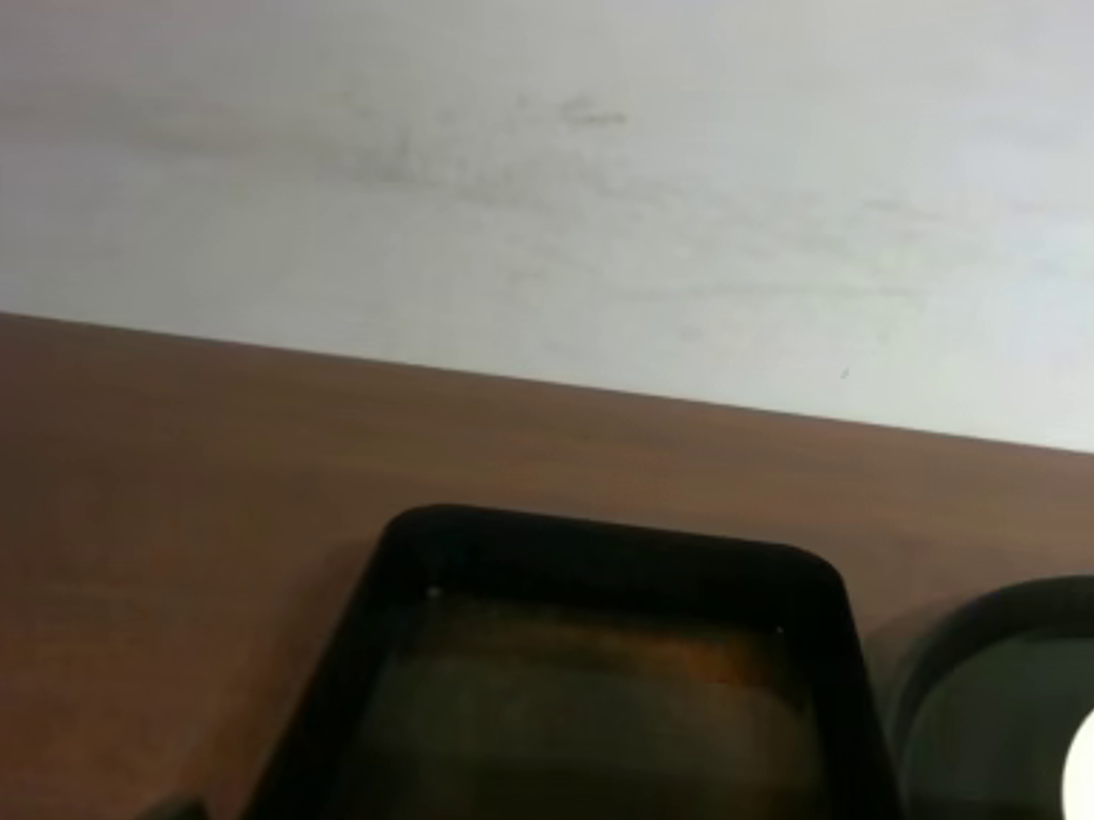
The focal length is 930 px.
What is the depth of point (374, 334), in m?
0.601
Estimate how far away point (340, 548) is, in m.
0.420
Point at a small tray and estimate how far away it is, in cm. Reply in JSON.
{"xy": [588, 673], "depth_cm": 36.5}
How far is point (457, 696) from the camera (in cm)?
34.3
